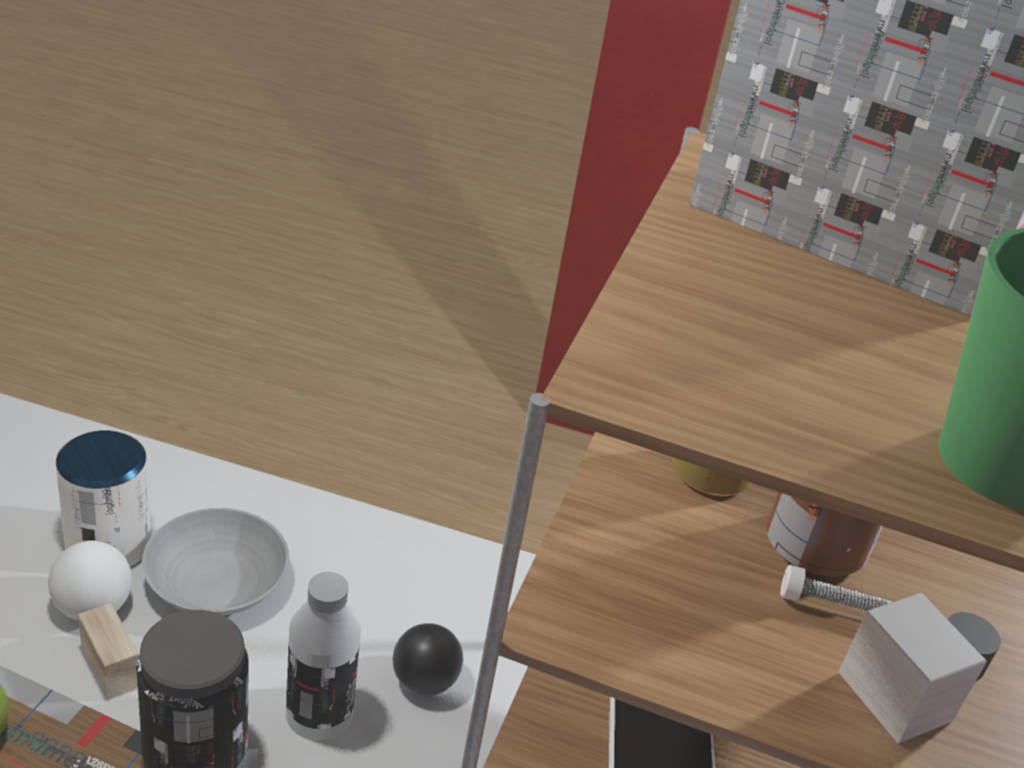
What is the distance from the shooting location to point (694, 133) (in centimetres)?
80.2

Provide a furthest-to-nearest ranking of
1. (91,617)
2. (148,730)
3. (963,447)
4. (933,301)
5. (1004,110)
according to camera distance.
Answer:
1. (91,617)
2. (148,730)
3. (933,301)
4. (1004,110)
5. (963,447)

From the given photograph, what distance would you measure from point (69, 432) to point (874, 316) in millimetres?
862

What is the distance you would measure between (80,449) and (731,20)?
3.600 meters

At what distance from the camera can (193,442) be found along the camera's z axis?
7.181ft

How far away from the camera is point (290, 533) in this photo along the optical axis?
1.170 meters

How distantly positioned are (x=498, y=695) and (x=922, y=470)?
0.580m

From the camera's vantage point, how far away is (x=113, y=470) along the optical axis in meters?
1.047

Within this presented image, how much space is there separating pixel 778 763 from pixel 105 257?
2.114m

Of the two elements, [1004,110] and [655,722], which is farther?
[655,722]

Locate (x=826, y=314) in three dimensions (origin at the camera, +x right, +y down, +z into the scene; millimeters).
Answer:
(164, -36, 650)

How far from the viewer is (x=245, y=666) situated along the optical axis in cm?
91.4

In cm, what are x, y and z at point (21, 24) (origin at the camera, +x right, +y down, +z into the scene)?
(-135.2, -99.1, 343.5)

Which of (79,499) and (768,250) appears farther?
(79,499)

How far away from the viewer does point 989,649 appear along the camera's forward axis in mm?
672

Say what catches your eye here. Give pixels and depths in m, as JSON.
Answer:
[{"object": "can", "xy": [105, 492], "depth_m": 1.038}, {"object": "block", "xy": [108, 650], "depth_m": 0.984}]

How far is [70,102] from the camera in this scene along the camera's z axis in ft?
10.228

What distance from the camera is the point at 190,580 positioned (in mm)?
1102
